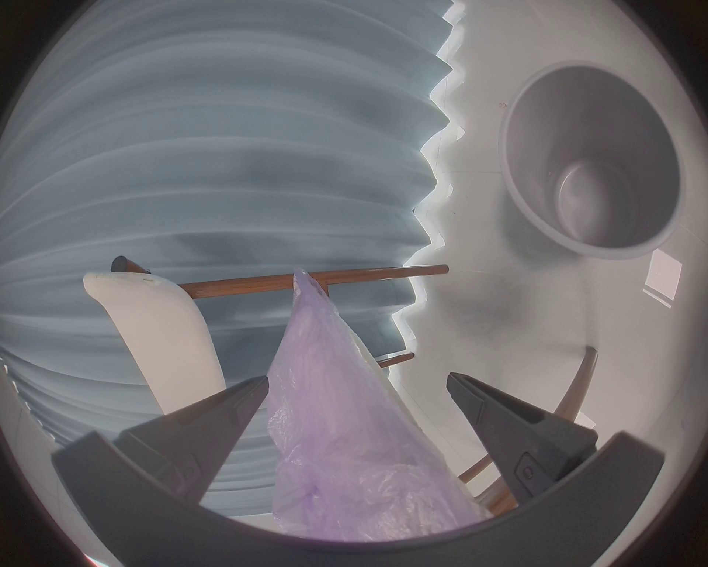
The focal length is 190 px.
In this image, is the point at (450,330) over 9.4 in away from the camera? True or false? true
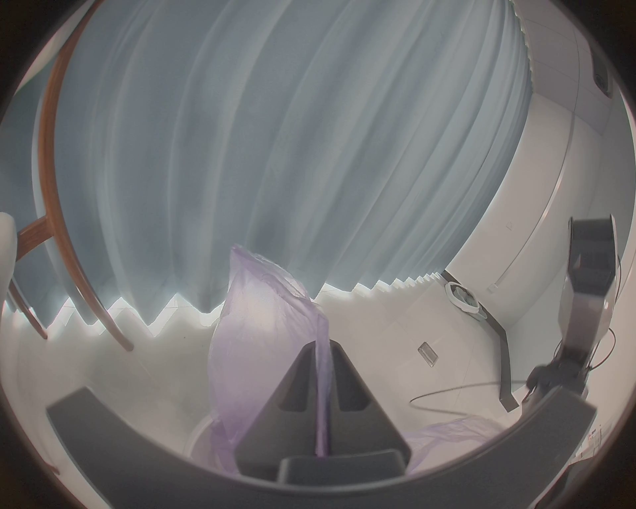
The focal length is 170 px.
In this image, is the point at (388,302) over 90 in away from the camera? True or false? false
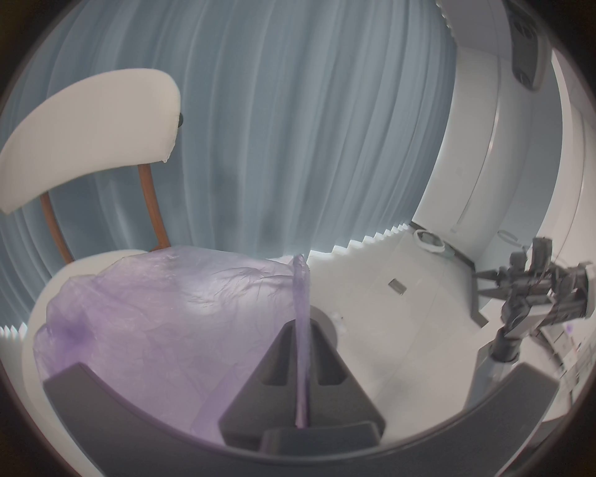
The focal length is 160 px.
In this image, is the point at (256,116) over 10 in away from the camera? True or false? true
